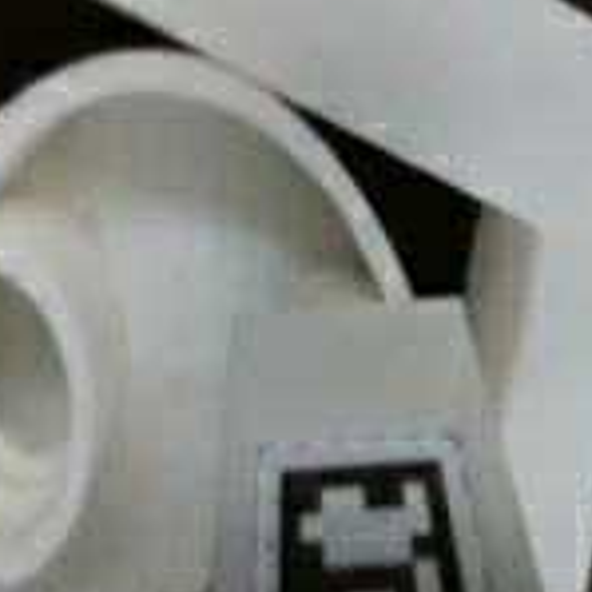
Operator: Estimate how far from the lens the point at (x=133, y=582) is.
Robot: ~12.8 centimetres
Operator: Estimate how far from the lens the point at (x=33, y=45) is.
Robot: ~12.3 centimetres
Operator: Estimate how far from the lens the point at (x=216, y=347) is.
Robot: ~12.3 centimetres
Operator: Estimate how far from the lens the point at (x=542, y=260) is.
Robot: ~10.3 centimetres
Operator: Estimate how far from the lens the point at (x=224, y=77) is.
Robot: ~9.8 centimetres
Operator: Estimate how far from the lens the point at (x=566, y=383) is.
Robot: ~10.6 centimetres
